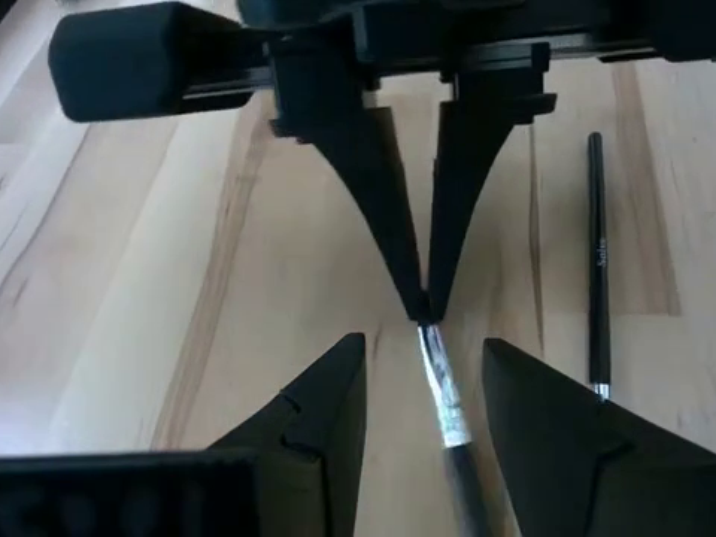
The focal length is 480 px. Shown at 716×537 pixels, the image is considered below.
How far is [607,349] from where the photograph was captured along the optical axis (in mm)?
147

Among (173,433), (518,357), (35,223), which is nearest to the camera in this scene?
(518,357)

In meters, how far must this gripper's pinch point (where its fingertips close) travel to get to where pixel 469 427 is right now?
0.05

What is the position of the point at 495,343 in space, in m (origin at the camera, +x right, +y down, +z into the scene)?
(0.029, 0.016, 0.101)

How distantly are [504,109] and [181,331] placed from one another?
0.14m

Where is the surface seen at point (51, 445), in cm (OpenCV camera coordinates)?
(-11.0, 6.4, 17.9)

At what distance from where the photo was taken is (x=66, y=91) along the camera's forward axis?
13.1 centimetres

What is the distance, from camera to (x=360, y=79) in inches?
5.19

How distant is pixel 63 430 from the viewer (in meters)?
0.18

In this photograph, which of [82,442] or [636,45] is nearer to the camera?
[636,45]

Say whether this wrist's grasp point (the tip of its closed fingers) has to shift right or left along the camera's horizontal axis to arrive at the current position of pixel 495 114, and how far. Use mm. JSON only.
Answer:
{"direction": "right", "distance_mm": 20}

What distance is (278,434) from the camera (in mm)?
63

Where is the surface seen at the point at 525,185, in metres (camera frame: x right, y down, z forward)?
(0.066, -0.033, 0.187)

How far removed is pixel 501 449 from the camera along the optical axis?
91 millimetres

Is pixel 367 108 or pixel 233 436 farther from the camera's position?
pixel 367 108

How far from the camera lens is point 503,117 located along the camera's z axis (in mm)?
125

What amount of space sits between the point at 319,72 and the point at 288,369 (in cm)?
9.9

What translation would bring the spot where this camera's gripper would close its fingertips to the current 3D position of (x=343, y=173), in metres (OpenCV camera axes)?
(-0.021, -0.047, 0.032)

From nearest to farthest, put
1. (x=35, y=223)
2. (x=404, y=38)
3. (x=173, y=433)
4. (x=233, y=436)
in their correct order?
1. (x=233, y=436)
2. (x=404, y=38)
3. (x=173, y=433)
4. (x=35, y=223)

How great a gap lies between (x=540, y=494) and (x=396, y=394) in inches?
3.37

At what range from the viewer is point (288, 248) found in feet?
0.65

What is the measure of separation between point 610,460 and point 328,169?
17.7 centimetres

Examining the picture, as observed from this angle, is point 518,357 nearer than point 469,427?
Yes

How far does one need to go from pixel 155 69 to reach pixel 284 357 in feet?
0.33

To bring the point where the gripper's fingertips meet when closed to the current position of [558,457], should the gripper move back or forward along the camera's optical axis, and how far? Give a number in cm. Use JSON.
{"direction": "back", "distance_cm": 4.0}

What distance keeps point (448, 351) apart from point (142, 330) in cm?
12.0

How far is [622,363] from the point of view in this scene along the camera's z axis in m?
0.14
